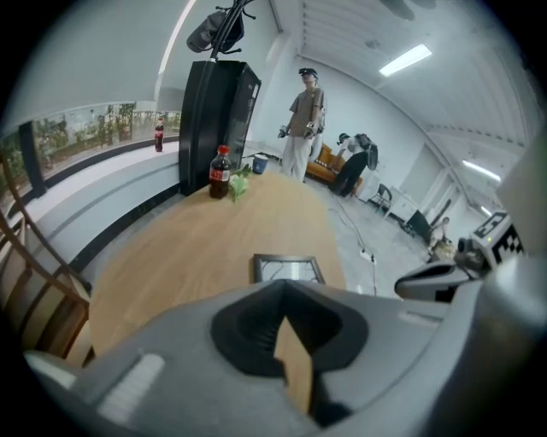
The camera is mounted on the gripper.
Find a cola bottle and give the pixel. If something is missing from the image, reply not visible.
x=221, y=173
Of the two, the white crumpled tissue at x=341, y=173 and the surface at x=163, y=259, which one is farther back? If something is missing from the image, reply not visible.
not visible
